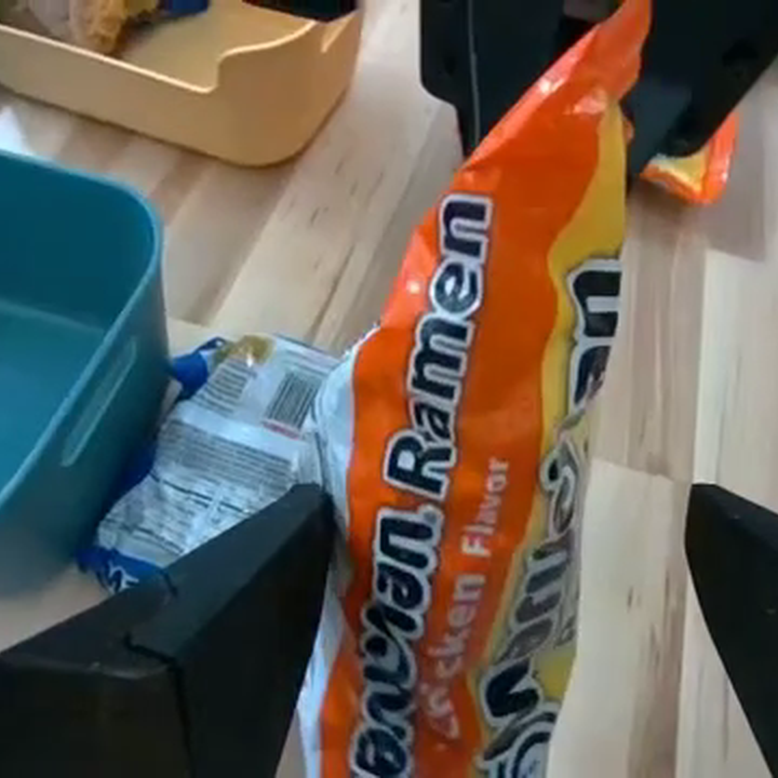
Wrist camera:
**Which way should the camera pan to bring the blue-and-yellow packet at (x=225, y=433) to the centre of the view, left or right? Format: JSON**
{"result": "left"}

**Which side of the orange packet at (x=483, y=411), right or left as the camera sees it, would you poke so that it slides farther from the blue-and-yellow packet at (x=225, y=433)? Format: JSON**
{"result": "left"}

